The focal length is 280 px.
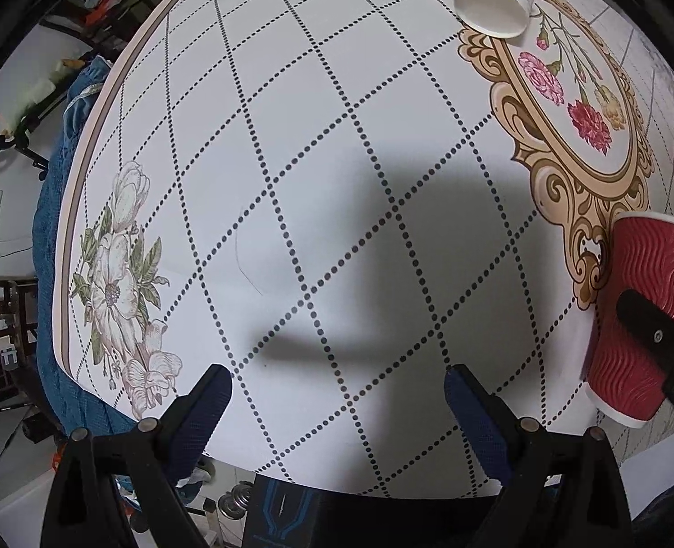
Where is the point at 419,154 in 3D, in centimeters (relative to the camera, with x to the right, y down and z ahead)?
(4.5, -6.5, 13.6)

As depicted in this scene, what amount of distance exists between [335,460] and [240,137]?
208mm

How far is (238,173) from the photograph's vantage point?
0.148 metres

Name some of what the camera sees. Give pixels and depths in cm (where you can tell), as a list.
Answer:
- round table (289, 160): 14.4 cm
- white cup (492, 3)

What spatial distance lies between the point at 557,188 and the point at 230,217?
0.201 m

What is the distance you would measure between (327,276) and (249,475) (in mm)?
1288

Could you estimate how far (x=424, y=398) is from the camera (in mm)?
137

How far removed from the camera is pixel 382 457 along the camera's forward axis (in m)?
0.140

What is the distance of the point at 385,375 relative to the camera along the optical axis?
5.50 inches

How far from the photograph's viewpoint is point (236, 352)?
0.149 meters

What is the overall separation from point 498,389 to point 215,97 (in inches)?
10.31

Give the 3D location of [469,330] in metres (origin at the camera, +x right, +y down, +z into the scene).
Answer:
(0.072, 0.030, 0.134)

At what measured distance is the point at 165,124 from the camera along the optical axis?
0.508 feet

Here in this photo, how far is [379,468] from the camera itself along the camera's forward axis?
5.51 inches

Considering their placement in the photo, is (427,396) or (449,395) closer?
(449,395)

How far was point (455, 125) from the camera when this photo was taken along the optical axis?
133 millimetres

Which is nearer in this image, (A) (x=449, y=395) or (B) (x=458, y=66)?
(A) (x=449, y=395)
